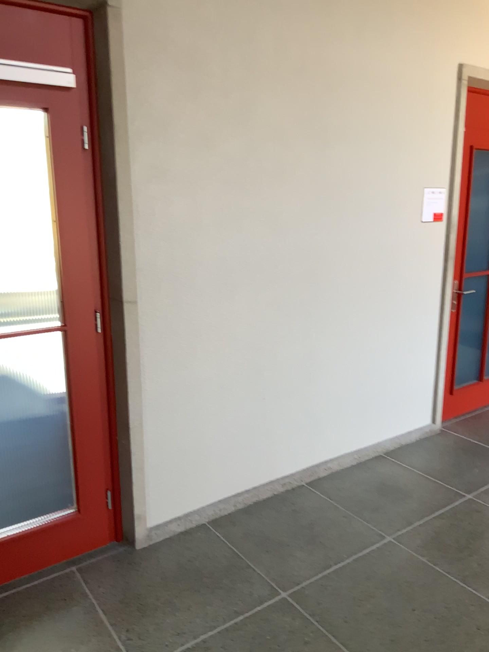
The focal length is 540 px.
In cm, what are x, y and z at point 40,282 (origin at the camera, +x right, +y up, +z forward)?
(-85, 15, 225)

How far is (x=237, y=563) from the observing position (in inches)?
97.0

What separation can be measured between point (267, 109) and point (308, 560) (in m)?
2.16

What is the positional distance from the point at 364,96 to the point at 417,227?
0.92 metres

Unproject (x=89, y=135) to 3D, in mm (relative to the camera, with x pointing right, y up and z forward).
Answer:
(-648, 772, 2258)

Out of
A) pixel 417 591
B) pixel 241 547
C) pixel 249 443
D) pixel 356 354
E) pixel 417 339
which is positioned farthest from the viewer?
pixel 417 339

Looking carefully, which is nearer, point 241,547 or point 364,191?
point 241,547

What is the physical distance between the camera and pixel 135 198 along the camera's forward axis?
231 centimetres

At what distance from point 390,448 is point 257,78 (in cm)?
244

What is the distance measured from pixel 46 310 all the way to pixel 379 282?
79.5 inches

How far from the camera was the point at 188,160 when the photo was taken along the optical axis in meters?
2.45

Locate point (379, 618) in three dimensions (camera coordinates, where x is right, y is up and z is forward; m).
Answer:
(0.54, -1.20, 2.15)

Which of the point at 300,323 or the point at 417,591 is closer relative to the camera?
the point at 417,591

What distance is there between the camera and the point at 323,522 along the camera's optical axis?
2.77 m

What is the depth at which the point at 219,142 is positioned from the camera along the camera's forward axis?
253cm

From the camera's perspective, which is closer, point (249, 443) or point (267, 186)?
point (267, 186)

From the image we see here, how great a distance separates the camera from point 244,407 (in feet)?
9.53

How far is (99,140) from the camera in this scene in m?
2.28

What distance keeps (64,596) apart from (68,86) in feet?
6.88

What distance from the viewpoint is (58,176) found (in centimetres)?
219

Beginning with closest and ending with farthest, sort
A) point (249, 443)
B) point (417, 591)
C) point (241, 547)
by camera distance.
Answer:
point (417, 591) → point (241, 547) → point (249, 443)

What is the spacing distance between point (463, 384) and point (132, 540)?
2.71 m

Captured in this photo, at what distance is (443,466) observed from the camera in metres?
3.36
